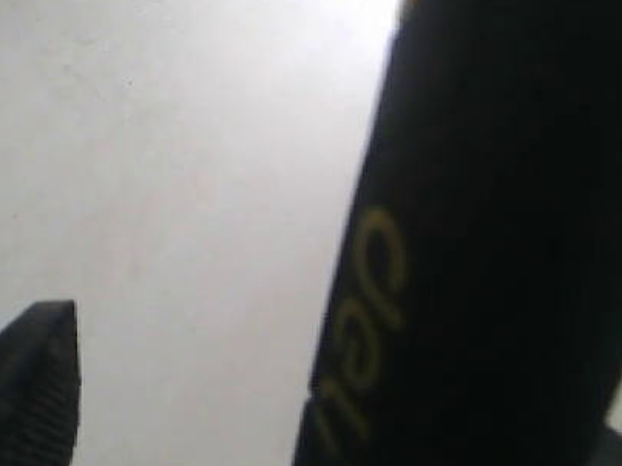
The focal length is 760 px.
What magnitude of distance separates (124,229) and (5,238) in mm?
32

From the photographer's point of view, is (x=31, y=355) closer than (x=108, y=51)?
Yes

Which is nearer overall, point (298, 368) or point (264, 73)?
point (298, 368)

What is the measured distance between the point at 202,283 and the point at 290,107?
0.07 meters

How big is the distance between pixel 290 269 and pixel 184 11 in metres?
0.09

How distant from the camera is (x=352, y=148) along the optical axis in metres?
0.27

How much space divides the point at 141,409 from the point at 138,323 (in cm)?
2.2

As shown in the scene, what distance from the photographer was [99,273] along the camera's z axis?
0.20 m

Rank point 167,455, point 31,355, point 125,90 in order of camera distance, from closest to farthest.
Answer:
point 31,355 < point 167,455 < point 125,90

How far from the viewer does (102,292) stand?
19.9cm

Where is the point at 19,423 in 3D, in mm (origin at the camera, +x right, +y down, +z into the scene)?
(-35, 22, 91)

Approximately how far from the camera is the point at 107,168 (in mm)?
210

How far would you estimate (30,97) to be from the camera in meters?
0.20

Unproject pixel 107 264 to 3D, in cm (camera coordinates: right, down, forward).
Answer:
(-5.5, 0.9, 20.2)

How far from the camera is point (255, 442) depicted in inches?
8.29

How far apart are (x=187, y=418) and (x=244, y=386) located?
0.02 m

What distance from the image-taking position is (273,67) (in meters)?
0.26

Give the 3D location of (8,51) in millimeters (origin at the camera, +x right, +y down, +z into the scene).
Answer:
(-85, -51, 204)

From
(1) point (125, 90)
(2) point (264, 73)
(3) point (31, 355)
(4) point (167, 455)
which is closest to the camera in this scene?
(3) point (31, 355)

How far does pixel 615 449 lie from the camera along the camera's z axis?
8.5cm

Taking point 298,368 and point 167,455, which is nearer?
point 167,455

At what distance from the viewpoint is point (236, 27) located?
25.4 cm
